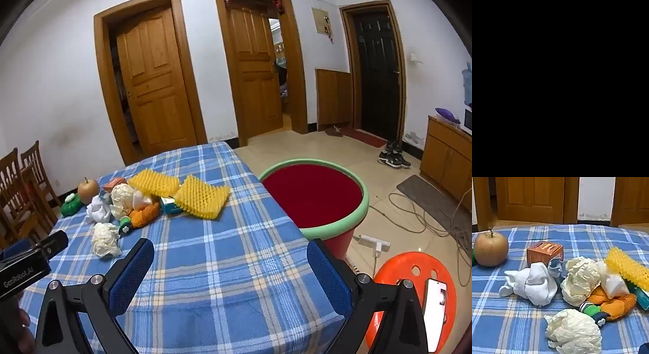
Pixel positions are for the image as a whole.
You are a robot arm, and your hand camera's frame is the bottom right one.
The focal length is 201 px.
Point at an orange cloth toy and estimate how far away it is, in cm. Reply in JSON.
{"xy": [614, 305], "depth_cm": 25.5}
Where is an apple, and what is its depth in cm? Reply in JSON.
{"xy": [490, 249], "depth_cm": 33.8}
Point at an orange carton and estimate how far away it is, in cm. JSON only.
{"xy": [544, 252], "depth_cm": 32.7}
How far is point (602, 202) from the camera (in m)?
1.82
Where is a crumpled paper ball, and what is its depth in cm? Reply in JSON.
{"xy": [574, 334], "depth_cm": 20.1}
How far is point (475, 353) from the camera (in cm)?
21.3
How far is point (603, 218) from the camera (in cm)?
194.0
